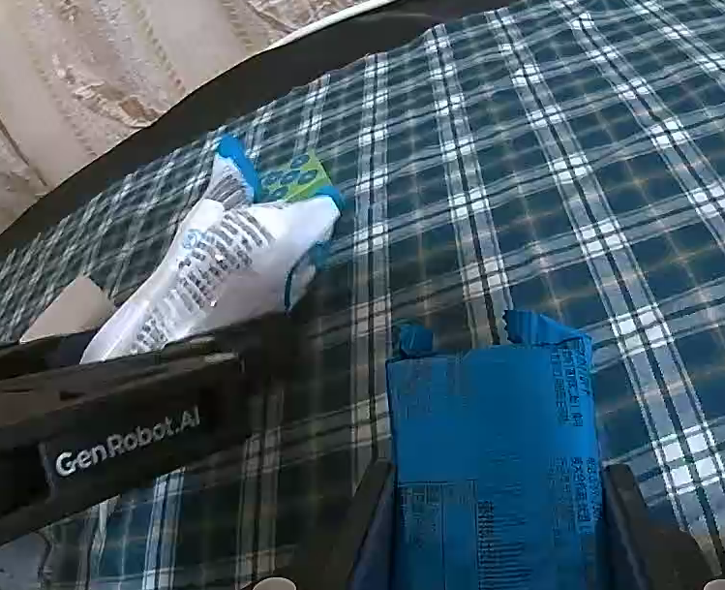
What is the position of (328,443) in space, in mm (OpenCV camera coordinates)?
(-10, 42, 167)

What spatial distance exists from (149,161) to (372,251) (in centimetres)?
26.0

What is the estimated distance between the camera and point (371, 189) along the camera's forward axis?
0.243m

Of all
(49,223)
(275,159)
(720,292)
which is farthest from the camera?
(49,223)

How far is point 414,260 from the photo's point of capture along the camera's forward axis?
20.1 centimetres

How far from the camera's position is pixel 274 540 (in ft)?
0.502

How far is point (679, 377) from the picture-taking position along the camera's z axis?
0.127 m

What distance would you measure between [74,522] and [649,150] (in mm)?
250

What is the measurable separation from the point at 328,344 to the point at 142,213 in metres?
0.207

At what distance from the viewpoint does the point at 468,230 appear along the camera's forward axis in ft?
0.653

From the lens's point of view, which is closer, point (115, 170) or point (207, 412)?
point (207, 412)

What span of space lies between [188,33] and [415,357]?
1.234ft

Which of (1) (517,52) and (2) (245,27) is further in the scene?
(2) (245,27)

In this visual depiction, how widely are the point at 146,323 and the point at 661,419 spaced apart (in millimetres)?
153

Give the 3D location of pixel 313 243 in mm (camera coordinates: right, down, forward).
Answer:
(-17, -17, 197)

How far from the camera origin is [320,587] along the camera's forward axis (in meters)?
0.082

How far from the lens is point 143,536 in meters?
0.177

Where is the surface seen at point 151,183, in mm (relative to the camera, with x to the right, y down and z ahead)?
(-141, -73, 373)

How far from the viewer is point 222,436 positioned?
0.124 m

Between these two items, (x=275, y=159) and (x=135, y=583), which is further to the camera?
(x=275, y=159)

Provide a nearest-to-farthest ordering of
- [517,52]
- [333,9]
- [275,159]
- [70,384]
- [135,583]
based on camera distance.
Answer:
[70,384] < [135,583] < [517,52] < [275,159] < [333,9]

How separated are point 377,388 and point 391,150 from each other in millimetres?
125

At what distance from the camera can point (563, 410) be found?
0.371ft
